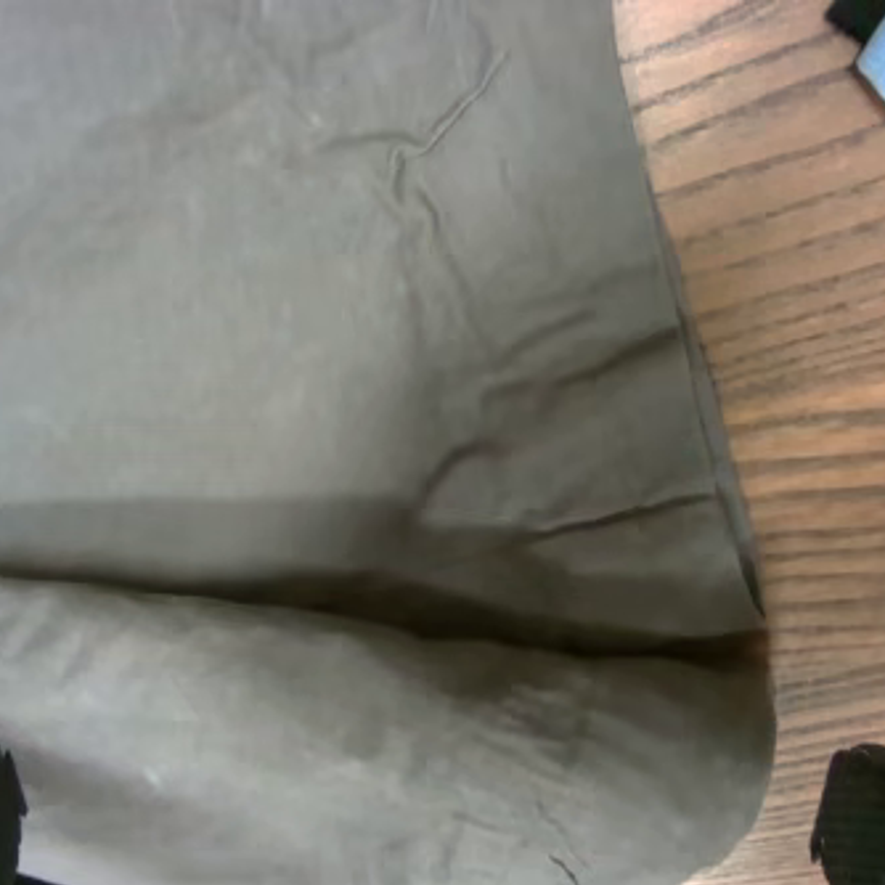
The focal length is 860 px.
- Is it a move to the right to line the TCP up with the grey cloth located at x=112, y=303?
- No
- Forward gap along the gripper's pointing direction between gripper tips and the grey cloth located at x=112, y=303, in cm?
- 13.7 cm
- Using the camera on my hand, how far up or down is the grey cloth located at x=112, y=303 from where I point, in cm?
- 2.2 cm up
